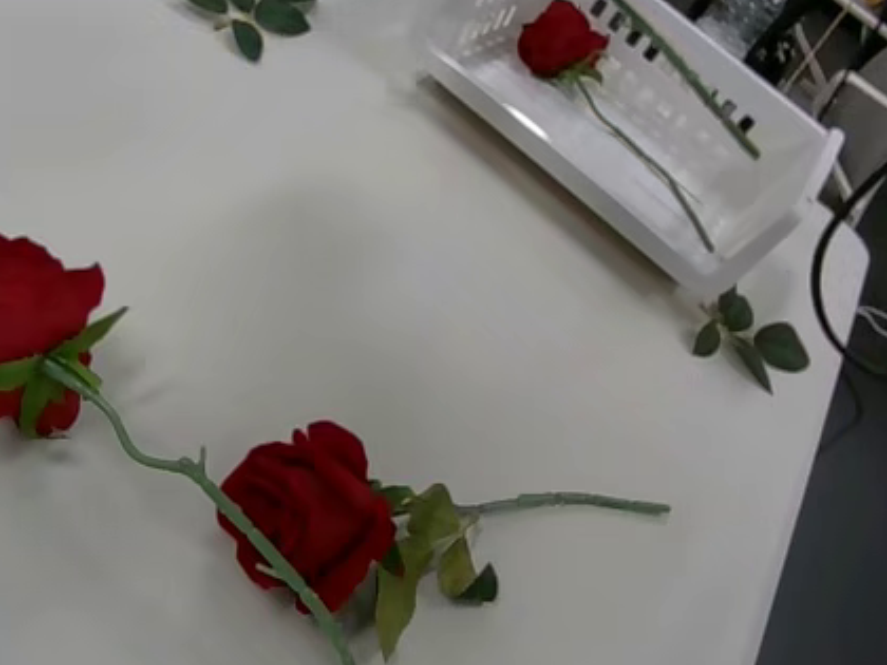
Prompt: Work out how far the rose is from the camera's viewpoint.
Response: Approx. 32.0 in

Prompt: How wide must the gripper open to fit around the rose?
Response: Approx. 2.9 in

